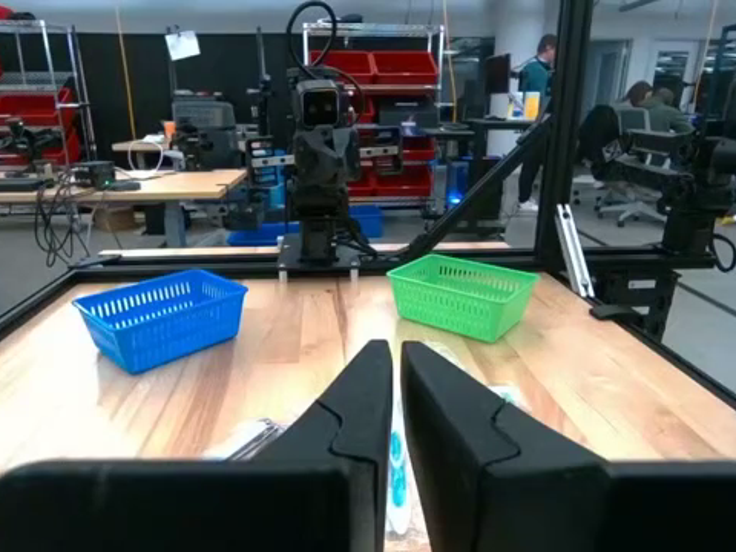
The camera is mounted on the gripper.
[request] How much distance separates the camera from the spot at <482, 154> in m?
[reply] 4.05 metres
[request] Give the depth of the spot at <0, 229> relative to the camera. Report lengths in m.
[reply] 4.47 metres
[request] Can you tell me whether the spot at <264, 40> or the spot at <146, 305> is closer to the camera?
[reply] the spot at <146, 305>
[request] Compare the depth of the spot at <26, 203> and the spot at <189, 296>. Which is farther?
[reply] the spot at <26, 203>
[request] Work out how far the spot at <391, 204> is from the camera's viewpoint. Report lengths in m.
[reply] 4.37 metres
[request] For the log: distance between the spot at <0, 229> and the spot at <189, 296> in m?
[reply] 5.04 metres
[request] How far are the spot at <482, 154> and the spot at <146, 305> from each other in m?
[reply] 3.82 metres
